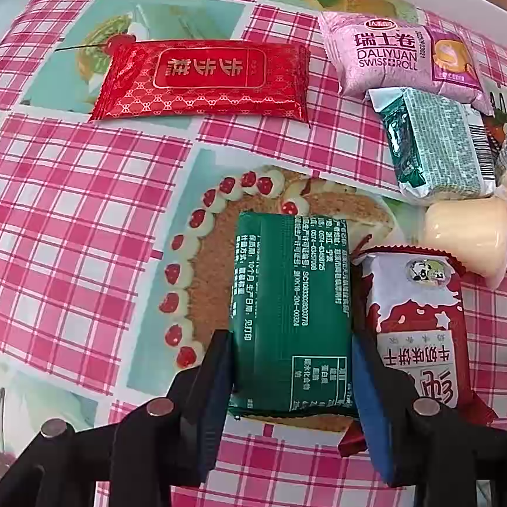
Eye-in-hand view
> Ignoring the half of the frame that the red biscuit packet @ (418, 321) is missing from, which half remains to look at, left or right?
right
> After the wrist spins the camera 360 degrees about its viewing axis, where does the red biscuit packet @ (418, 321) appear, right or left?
right
